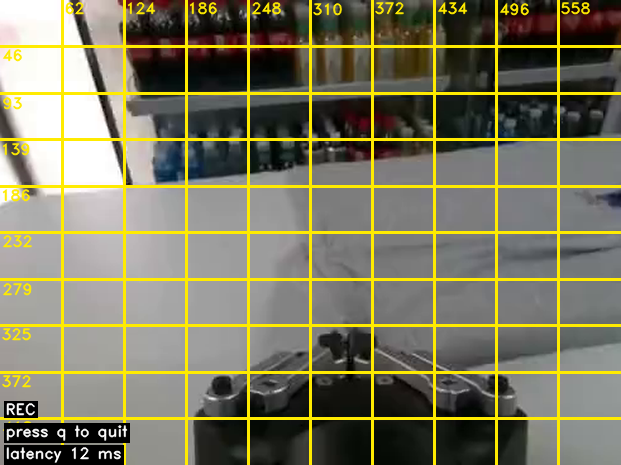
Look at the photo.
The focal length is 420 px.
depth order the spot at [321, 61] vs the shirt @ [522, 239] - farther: spot at [321, 61]
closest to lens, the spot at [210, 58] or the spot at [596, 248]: spot at [596, 248]
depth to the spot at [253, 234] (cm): 35.1
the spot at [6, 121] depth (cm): 166.3
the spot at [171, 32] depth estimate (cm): 105.0
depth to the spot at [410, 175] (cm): 43.5
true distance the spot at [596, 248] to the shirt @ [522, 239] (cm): 5.2
